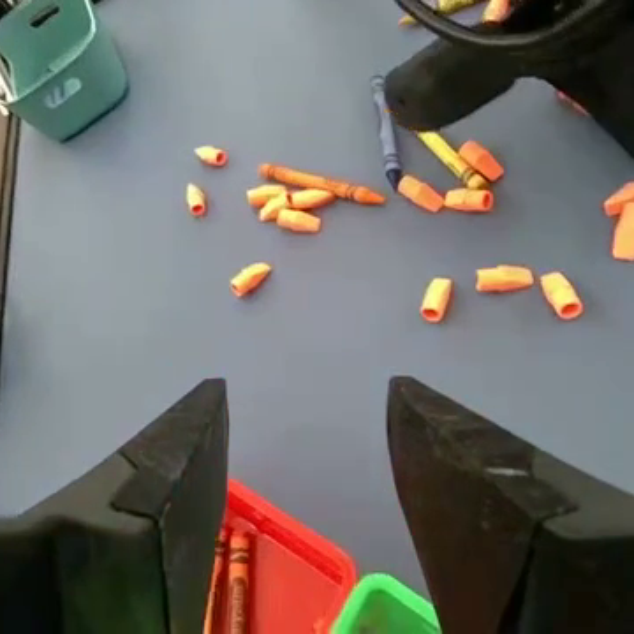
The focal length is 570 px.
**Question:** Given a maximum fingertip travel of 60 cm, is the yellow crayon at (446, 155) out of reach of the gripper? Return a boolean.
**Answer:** False

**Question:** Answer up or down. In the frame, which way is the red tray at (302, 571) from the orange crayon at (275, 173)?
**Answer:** Down

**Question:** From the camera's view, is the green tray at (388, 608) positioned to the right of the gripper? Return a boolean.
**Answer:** True

